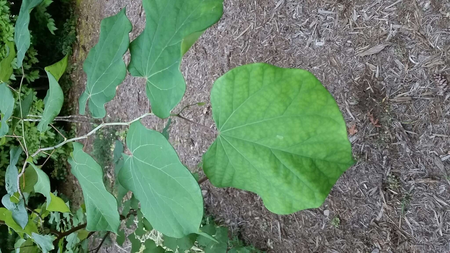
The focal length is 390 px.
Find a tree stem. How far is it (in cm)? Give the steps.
Pixel: (91, 133)
Edges: (31, 155), (152, 113)
Apparent span = √((152 − 31)² + (155 − 113)²) = 128 px
True span ≈ 11.5 cm
Depth = focal length × true span / apparent span = 390 × 11.5 / 128 = 35.0 cm
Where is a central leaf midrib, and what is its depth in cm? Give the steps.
Pixel: (276, 148)
Edges: (219, 135), (346, 164)
Apparent span = √((346 − 219)² + (164 − 135)²) = 130 px
True span ≈ 10.3 cm
Depth = focal length × true span / apparent span = 390 × 10.3 / 130 = 30.9 cm
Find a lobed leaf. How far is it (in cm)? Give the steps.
Pixel: (277, 136)
Edges: (226, 74), (325, 197)
Apparent span = √((325 − 226)² + (197 − 74)²) = 158 px
True span ≈ 11.7 cm
Depth = focal length × true span / apparent span = 390 × 11.7 / 158 = 28.9 cm
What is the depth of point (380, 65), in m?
0.456
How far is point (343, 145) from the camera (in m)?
0.277
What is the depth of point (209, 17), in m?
0.284
